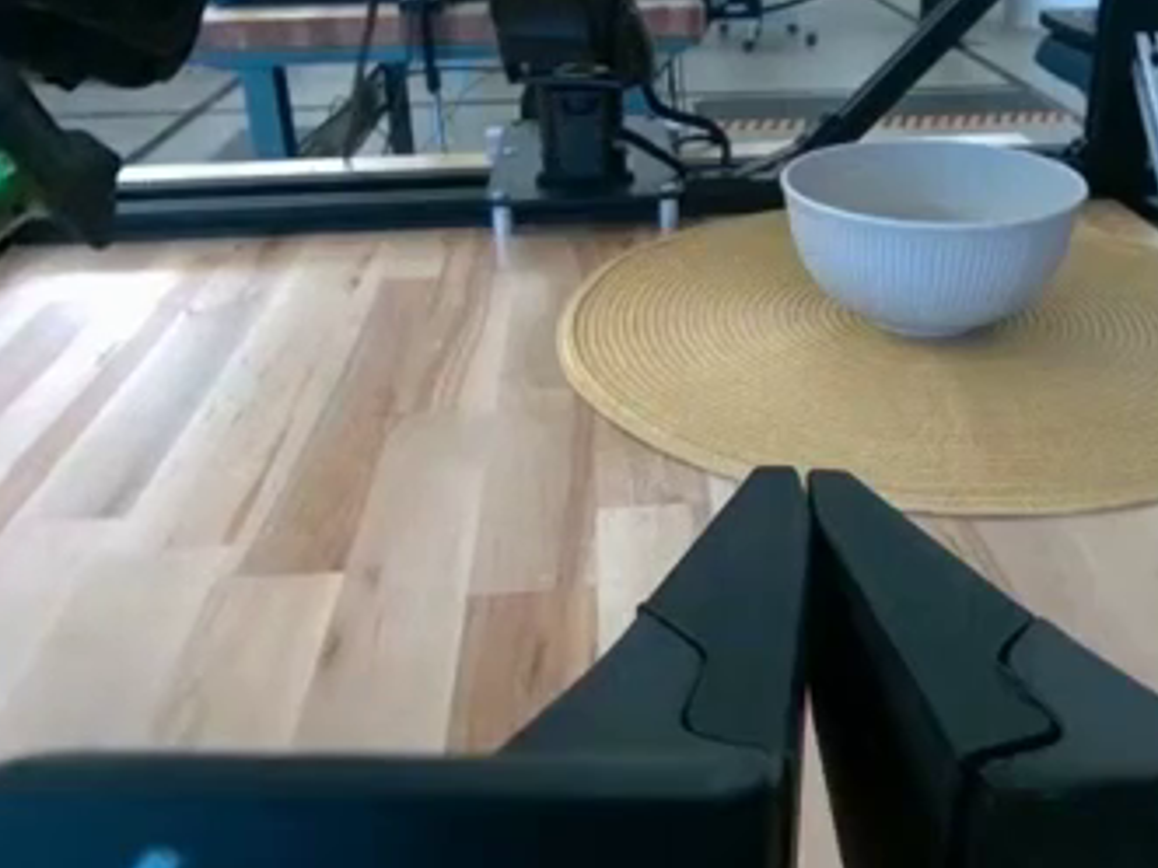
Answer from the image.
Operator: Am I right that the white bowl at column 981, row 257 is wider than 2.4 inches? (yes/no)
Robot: Yes.
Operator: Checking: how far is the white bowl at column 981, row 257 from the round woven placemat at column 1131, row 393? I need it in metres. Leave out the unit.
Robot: 0.094
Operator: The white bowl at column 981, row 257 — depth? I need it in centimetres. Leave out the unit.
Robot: 52.3
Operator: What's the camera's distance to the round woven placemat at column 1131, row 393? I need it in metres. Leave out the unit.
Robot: 0.521
